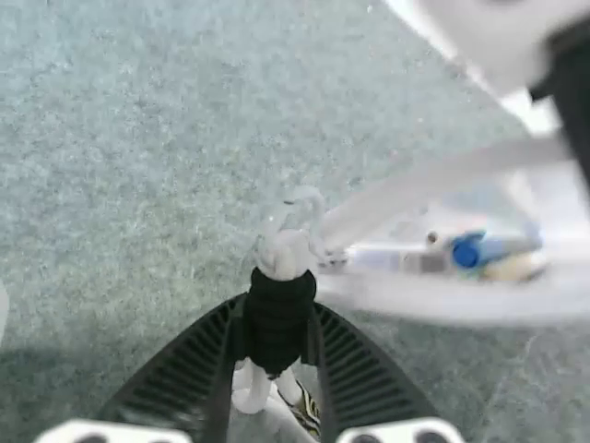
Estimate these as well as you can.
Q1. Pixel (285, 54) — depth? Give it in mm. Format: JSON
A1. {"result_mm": 387}

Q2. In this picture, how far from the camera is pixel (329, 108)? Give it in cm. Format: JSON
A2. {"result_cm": 36}

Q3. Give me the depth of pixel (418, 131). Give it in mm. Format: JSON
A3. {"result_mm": 382}

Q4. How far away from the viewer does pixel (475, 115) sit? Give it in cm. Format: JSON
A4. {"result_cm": 43}

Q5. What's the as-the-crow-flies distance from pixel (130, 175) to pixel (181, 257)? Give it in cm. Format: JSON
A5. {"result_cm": 6}

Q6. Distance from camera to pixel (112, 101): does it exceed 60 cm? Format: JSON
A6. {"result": false}

